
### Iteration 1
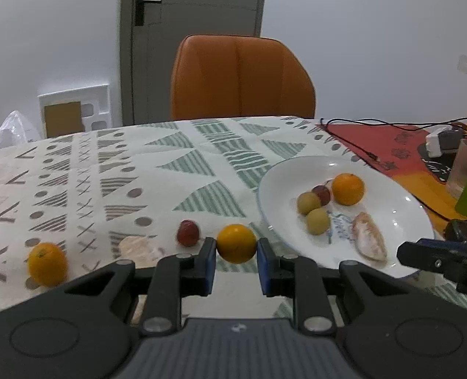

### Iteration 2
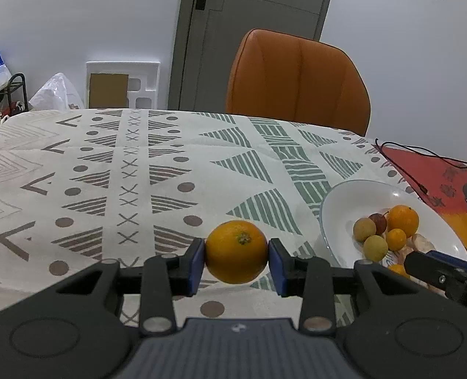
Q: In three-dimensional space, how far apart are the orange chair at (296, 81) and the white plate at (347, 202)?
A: 55.8 cm
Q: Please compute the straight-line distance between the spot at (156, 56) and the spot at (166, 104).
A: 31.3 cm
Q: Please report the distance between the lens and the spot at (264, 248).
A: 13.8 cm
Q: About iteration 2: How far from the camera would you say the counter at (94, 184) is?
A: 27.1 cm
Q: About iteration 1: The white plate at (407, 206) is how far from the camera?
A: 28.8 cm
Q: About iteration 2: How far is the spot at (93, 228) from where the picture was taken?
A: 22.2 cm
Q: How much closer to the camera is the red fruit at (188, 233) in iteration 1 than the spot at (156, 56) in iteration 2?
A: 117.3 cm
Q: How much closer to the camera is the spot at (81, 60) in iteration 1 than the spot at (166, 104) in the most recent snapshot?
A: 34.1 cm
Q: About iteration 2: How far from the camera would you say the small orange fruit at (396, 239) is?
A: 25.7 cm
